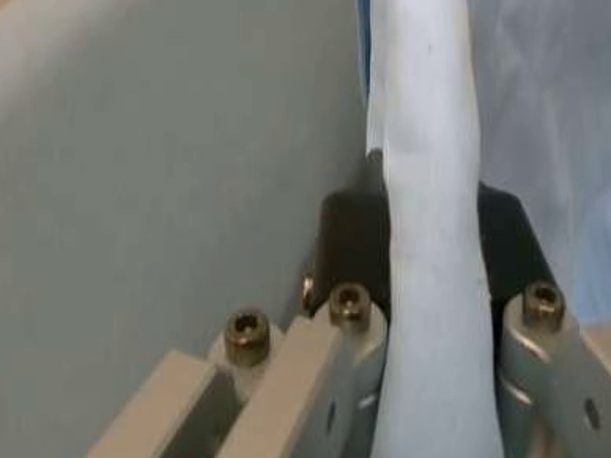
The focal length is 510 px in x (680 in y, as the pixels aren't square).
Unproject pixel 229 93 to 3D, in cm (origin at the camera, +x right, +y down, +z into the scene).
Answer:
(-8.7, -11.8, 59.8)

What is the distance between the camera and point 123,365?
0.54 m

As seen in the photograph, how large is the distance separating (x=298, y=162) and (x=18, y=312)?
347 mm

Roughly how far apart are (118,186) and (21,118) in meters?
0.09

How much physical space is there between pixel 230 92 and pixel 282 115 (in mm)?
86

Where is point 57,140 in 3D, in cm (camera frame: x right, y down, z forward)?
(-21.9, -6.0, 47.7)

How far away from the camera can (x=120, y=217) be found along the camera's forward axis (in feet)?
1.72

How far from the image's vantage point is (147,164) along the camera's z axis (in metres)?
0.54

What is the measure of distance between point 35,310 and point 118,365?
0.09 m

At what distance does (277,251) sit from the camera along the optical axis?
2.233 feet

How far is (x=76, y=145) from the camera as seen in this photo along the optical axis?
488mm

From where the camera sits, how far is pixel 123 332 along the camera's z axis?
1.763 feet

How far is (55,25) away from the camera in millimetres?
481

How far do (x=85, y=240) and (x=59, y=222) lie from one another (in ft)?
0.09

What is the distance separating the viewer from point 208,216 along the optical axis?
596mm

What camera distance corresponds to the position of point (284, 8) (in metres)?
0.65

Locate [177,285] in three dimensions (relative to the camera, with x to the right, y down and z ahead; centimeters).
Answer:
(-13.8, 4.5, 57.7)

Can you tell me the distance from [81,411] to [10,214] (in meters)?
0.15
